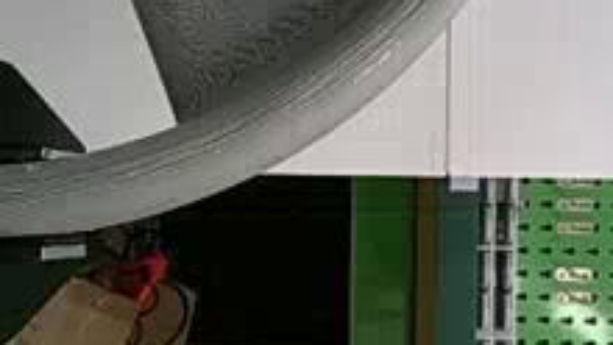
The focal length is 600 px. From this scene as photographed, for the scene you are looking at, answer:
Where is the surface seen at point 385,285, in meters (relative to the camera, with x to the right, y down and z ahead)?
(0.074, 0.105, 0.550)

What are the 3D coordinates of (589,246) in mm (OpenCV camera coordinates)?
(604, 158, 1253)

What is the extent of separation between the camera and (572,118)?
0.41 m

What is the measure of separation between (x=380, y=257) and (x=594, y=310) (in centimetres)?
91.0

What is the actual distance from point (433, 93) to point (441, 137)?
0.03 metres

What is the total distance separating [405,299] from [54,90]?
0.34m

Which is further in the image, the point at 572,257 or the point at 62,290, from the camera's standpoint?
the point at 572,257

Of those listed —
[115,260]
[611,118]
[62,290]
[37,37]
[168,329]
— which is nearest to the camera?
[611,118]

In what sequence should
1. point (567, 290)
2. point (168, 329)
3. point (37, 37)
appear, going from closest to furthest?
point (37, 37) → point (168, 329) → point (567, 290)

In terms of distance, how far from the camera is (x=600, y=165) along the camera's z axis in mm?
412

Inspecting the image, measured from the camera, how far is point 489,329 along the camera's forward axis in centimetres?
110.8

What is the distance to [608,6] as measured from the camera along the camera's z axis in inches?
16.40

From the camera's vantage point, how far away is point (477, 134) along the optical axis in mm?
420

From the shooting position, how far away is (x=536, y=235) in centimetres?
126.4

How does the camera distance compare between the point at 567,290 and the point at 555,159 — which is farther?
the point at 567,290

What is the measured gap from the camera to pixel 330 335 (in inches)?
52.06

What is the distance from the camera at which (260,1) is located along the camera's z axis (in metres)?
0.14

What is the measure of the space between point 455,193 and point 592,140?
101 millimetres

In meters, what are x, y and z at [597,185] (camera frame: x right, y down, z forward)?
(0.621, 0.027, 1.259)

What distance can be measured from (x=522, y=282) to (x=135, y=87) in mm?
1051

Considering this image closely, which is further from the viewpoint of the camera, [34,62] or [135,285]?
[135,285]

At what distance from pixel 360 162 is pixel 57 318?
0.52m

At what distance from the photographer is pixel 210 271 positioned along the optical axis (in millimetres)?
1344
